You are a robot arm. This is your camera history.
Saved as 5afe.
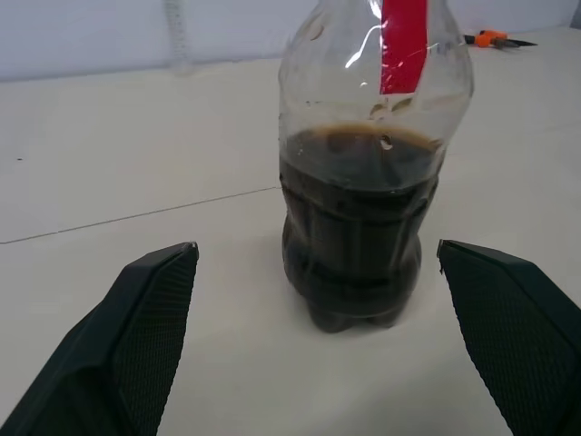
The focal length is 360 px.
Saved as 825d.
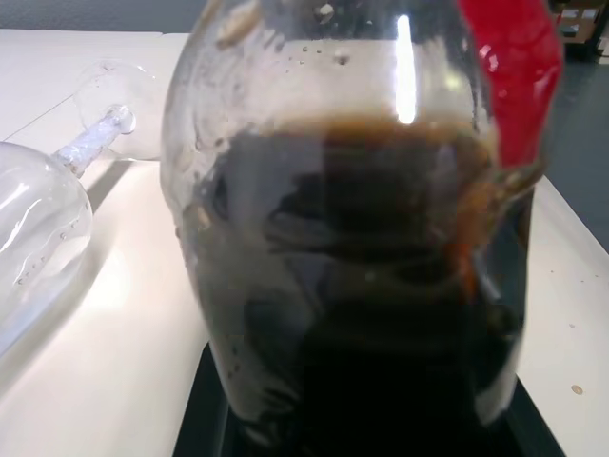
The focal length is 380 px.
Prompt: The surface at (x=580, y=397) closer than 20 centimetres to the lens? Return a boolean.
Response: true

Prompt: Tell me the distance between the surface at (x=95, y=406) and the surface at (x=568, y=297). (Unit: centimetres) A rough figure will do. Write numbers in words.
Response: twenty centimetres

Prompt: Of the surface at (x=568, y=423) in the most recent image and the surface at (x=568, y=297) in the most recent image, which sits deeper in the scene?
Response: the surface at (x=568, y=297) in the most recent image

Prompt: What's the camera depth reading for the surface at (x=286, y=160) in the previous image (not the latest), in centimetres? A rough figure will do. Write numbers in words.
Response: twelve centimetres

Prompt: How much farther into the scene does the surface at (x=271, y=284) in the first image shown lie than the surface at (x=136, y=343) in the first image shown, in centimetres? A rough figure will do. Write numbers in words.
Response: twelve centimetres

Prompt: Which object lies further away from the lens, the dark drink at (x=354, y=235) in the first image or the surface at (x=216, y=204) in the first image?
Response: the surface at (x=216, y=204) in the first image

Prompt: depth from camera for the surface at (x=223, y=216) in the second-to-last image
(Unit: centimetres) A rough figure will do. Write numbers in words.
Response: twenty-three centimetres

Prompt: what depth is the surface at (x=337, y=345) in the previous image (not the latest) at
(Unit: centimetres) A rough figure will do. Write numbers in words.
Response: fifteen centimetres

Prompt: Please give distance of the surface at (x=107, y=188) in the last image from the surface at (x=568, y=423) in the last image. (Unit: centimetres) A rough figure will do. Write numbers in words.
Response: twenty-six centimetres

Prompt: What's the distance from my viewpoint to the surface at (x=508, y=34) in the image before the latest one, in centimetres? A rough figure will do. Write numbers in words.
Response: sixty-five centimetres

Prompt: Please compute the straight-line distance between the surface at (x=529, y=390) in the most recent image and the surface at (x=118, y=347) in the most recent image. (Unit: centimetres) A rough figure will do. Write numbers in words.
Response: sixteen centimetres

